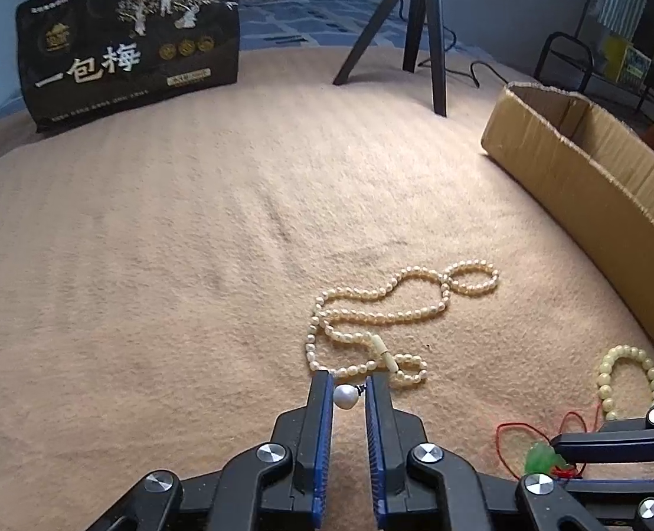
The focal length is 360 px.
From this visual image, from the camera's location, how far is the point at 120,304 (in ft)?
0.528

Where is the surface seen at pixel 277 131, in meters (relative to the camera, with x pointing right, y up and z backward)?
(-0.040, 0.108, -0.278)

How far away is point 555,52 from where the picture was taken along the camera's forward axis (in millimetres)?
1376

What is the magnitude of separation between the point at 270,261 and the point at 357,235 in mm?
51

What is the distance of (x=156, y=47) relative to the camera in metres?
0.283

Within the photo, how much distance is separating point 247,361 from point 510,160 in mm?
243

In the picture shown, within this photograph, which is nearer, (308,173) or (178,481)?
(178,481)

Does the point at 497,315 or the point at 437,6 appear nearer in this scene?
the point at 497,315

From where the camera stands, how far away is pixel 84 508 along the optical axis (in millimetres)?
96

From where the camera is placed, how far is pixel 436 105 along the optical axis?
1.120 feet

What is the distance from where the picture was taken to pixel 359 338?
0.155 metres

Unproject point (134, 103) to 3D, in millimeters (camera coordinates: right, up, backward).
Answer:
(-196, 167, -306)

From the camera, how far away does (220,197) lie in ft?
0.713

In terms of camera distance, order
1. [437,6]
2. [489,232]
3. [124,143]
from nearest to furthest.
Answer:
[489,232] < [124,143] < [437,6]

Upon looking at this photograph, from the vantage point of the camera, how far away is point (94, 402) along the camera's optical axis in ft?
0.416

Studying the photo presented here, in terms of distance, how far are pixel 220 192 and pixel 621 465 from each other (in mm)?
281

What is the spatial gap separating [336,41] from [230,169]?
17.49 inches
